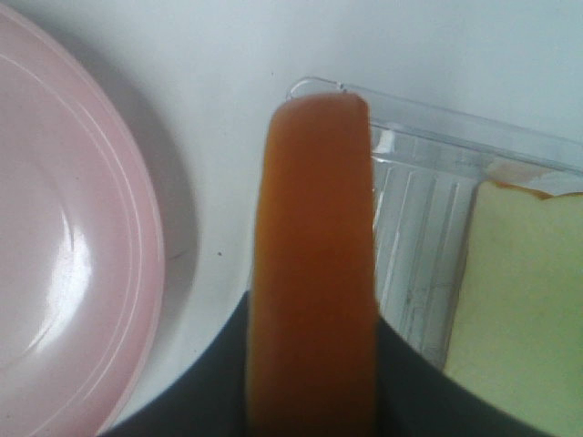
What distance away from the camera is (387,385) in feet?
0.240

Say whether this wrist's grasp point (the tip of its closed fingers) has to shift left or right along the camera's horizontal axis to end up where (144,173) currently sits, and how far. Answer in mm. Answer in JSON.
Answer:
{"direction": "left", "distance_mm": 58}

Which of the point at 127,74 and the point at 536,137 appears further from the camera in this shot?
the point at 536,137

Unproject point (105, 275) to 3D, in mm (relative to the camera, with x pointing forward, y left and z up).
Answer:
(192, 78, -30)

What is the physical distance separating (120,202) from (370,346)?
0.487 ft

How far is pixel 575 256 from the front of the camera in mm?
164

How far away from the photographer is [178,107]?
0.201 m

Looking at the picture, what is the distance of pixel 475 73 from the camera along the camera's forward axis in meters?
0.220

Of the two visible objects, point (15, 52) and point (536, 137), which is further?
point (536, 137)

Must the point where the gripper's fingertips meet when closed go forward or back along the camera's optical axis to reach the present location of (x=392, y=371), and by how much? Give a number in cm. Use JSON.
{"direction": "back", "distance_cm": 4.3}

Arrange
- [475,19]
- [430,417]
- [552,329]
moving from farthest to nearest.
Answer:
1. [475,19]
2. [552,329]
3. [430,417]

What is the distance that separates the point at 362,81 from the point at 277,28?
0.045m

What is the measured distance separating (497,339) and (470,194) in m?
0.069

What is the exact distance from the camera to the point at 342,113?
7.6cm

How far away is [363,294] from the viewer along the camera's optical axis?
0.224 ft

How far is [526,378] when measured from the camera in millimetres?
172

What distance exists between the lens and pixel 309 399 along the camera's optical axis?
6.4 cm

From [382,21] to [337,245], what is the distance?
17.3cm

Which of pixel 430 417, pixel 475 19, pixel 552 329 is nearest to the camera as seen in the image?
pixel 430 417

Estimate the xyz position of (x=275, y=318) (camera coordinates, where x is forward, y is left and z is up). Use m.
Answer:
(0.066, 0.002, -0.017)

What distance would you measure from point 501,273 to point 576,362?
0.048 meters

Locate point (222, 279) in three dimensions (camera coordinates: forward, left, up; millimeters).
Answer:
(209, 32, -35)

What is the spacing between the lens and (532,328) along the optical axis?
0.175 metres

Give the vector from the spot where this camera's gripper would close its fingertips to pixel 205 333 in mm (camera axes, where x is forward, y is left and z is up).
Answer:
(89, 40, -29)

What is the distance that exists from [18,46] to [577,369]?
0.231 meters

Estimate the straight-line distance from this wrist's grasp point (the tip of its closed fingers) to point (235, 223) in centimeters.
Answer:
9.4

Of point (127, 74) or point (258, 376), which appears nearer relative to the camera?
point (258, 376)
